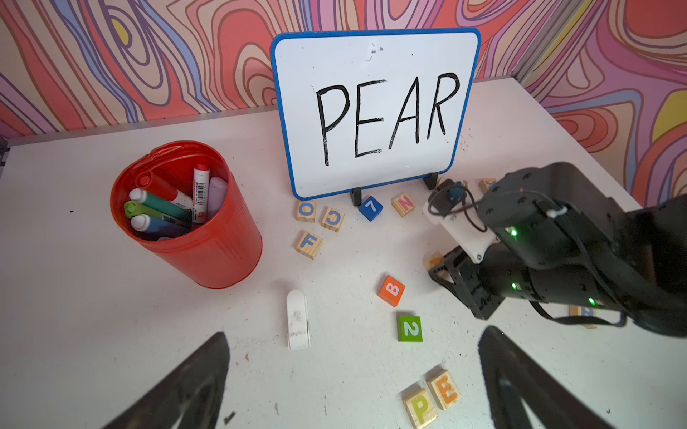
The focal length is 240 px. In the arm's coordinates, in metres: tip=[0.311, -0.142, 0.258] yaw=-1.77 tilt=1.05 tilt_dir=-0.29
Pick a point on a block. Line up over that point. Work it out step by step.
Block: pixel (442, 386)
Where the gripper would land: (315, 366)
Offset right in the picture ≈ 0.157 m
Offset up in the picture ≈ -0.020 m
Picture right, in the arm's axes = (cos(yaw), sin(yaw)) = (cos(-1.77), sin(-1.77)) = (-0.198, -0.980)
Picture up, in the arm's axes = (-sin(yaw), cos(yaw)) = (0.980, -0.198)
Move = offset right × picture right + offset up × picture up = 0.157 × (-0.198, -0.980) + (-0.020) × (0.980, -0.198) = (-0.051, -0.150) m
New position = tip + move = (0.311, -0.142) + (-0.051, -0.150) = (0.260, -0.292) m
Length of the move = √((-0.051)² + (-0.150)²) = 0.158 m
Lined up before moving (within 0.02 m)? 0.158 ≥ 0.02, so no
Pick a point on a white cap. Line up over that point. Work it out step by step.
White cap: pixel (139, 221)
Where the gripper would land: (315, 366)
Offset right in the picture ≈ -0.175 m
Offset up in the picture ≈ 0.103 m
Picture right, in the arm's axes = (cos(yaw), sin(yaw)) = (cos(-1.77), sin(-1.77)) = (-0.198, -0.980)
Picture up, in the arm's axes = (-sin(yaw), cos(yaw)) = (0.980, -0.198)
Move = offset right × picture right + offset up × picture up = -0.175 × (-0.198, -0.980) + 0.103 × (0.980, -0.198) = (0.136, 0.151) m
New position = tip + move = (0.311, -0.142) + (0.136, 0.151) = (0.447, 0.009) m
Length of the move = √(0.136² + 0.151²) = 0.203 m
Lined up before moving (within 0.02 m)? 0.203 ≥ 0.02, so no
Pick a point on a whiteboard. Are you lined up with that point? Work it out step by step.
Whiteboard: pixel (361, 139)
Where the gripper would land: (315, 366)
Offset right in the picture ≈ 0.048 m
Offset up in the picture ≈ 0.279 m
Picture right, in the arm's axes = (cos(yaw), sin(yaw)) = (cos(-1.77), sin(-1.77)) = (-0.198, -0.980)
Picture up, in the arm's axes = (-sin(yaw), cos(yaw)) = (0.980, -0.198)
Move = offset right × picture right + offset up × picture up = 0.048 × (-0.198, -0.980) + 0.279 × (0.980, -0.198) = (0.264, -0.102) m
New position = tip + move = (0.311, -0.142) + (0.264, -0.102) = (0.575, -0.244) m
Length of the move = √(0.264² + (-0.102)²) = 0.283 m
Lined up (within 0.02 m)? 0.283 ≥ 0.02, so no
